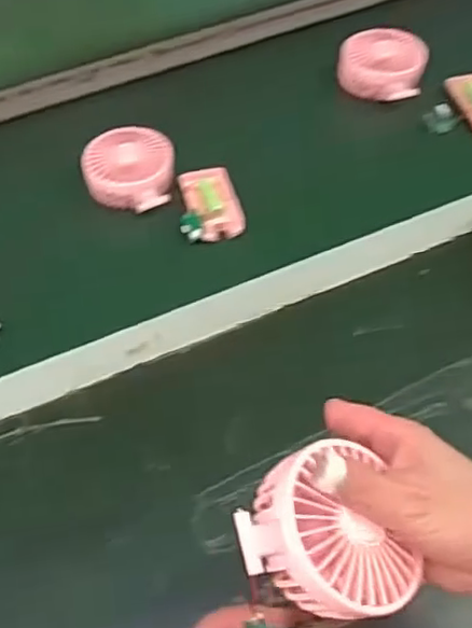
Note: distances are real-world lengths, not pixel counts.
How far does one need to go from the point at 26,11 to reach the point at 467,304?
745 millimetres

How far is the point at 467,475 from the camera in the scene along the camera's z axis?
359 millimetres

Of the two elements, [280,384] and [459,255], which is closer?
[280,384]

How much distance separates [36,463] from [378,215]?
0.614 metres

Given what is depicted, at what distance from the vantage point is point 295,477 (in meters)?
0.345

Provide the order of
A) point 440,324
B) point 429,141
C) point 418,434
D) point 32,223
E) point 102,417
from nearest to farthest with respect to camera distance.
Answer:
1. point 418,434
2. point 102,417
3. point 440,324
4. point 32,223
5. point 429,141

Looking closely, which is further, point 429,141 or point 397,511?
point 429,141

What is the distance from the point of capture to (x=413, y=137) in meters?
0.904

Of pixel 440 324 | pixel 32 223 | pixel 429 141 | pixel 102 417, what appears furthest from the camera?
pixel 429 141

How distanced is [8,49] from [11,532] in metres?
0.761

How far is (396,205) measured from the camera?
93.7 centimetres

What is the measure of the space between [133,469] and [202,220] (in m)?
0.264

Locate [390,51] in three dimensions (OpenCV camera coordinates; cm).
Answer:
(17.2, -29.8, 80.8)

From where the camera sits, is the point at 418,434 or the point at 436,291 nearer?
the point at 418,434

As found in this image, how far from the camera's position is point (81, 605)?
45.4 cm

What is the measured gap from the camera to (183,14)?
1.157 metres

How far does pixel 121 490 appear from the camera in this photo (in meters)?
0.506

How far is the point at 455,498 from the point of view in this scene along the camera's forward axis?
34.7 centimetres

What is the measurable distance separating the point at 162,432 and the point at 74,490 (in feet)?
0.270

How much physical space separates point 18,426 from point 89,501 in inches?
3.44

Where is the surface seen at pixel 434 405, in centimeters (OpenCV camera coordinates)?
(15.5, 7.4, 55.6)

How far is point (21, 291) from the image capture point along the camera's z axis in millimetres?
717

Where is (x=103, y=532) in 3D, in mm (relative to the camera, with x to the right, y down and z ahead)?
(-99, 164, 486)
